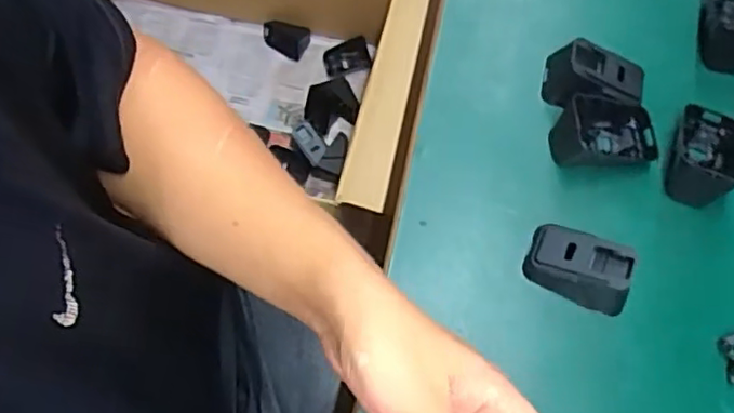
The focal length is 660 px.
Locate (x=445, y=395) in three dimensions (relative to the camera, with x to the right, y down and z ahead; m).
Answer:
(0.040, 0.095, 0.337)

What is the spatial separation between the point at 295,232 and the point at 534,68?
24.2 centimetres

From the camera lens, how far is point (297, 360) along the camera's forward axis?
23.22 inches

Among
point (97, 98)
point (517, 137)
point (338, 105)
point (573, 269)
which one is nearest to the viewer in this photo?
point (97, 98)

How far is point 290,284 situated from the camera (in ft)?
1.23

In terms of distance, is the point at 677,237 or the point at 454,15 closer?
the point at 677,237

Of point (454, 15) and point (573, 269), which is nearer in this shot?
point (573, 269)

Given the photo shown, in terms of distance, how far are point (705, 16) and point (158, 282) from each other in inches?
17.11

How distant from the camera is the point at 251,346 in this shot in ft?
1.81

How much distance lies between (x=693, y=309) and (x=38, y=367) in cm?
38.6

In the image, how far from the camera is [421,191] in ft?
1.53

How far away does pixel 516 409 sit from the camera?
0.34m

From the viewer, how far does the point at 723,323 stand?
431mm

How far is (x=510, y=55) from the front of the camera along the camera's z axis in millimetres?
508

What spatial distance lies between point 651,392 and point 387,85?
1.453 ft

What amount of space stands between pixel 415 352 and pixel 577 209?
0.614ft

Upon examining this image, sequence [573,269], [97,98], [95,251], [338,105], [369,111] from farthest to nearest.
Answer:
[338,105]
[369,111]
[573,269]
[97,98]
[95,251]

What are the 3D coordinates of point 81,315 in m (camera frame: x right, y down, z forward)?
(-0.133, 0.051, 0.312)

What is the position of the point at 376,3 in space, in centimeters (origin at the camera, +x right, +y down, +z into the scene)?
(1.3, -27.2, 88.3)

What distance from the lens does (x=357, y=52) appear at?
979 millimetres

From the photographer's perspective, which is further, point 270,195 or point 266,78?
point 266,78

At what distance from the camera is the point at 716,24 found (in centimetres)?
48.6

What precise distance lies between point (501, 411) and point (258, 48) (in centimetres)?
78.5
